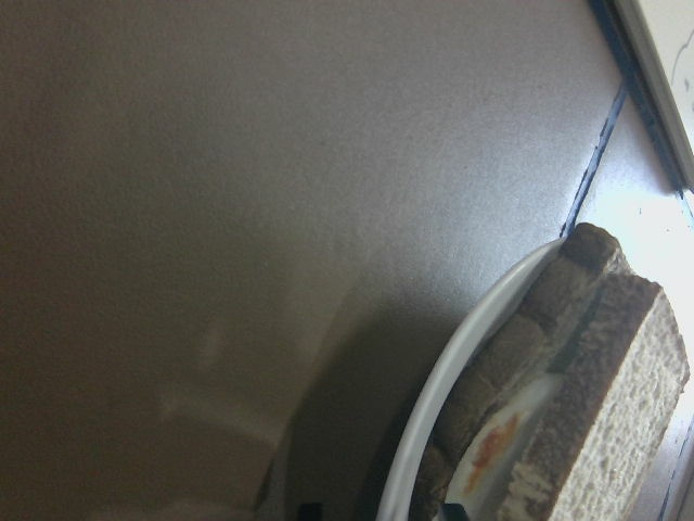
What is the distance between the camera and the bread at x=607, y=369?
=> 16.0 cm
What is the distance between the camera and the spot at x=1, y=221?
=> 10.5 cm
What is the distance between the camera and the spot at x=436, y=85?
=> 17.8 cm
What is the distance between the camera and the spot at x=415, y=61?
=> 17.0 cm
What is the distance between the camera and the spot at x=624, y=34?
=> 25.7 cm
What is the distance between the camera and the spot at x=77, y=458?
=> 12.4 cm
